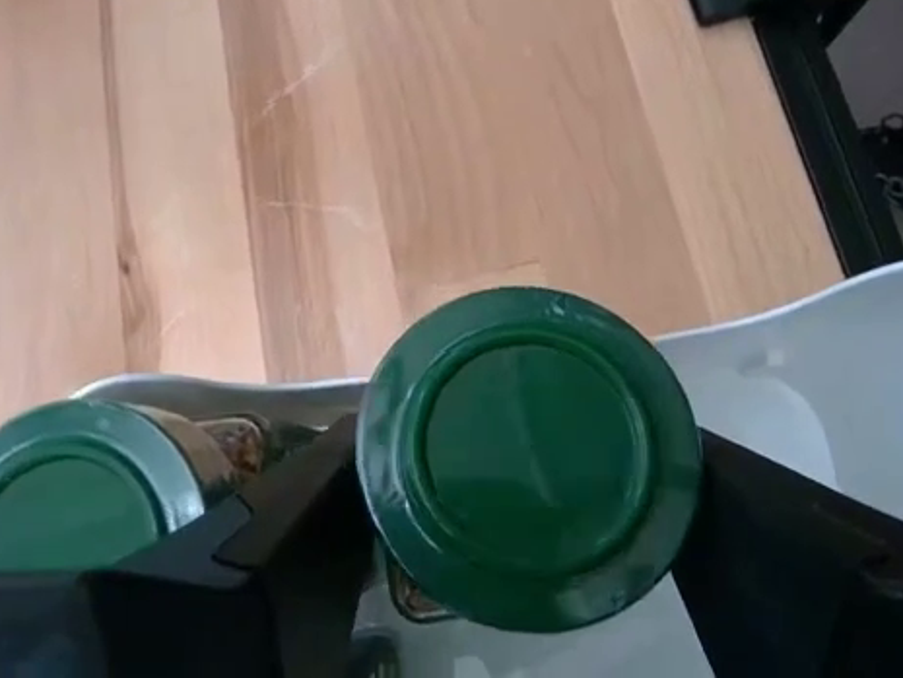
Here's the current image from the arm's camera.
how wide the green lid at x=529, y=438 is?
a: 2.1 centimeters
b: 4.1 centimeters
c: 8.1 centimeters
b
what is distance of the green lid at x=529, y=438 to the camera
a: 24.0 centimeters
b: 4.5 centimeters
c: 7.8 centimeters
d: 13.7 centimeters
c
